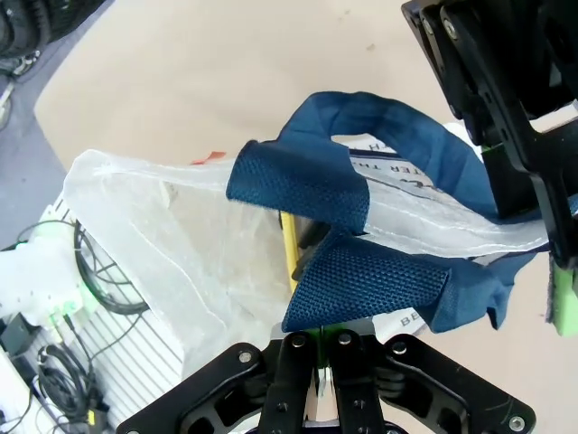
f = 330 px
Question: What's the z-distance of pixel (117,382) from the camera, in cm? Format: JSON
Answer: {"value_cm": 81.1}

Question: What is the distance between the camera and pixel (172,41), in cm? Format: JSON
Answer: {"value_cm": 42.8}

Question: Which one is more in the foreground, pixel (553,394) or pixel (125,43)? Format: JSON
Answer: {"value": "pixel (553,394)"}

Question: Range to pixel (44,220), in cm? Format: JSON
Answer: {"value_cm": 101.0}

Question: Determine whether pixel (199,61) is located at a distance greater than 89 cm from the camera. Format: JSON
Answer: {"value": false}

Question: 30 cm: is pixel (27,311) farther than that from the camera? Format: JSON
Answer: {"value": true}

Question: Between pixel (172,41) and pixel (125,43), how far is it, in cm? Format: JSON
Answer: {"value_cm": 9.9}

